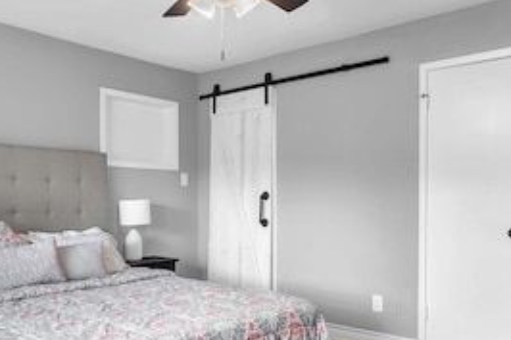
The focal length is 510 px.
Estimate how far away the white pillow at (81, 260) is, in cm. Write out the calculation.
Edges: (58, 262), (104, 257)
Physical size ≈ 30.5 cm
Size in pixels = √((104 − 58)² + (262 − 257)²) = 46 px
Distance = focal length × physical size ÷ size in pixels = 510 × 30.5 ÷ 46 = 338.2 cm
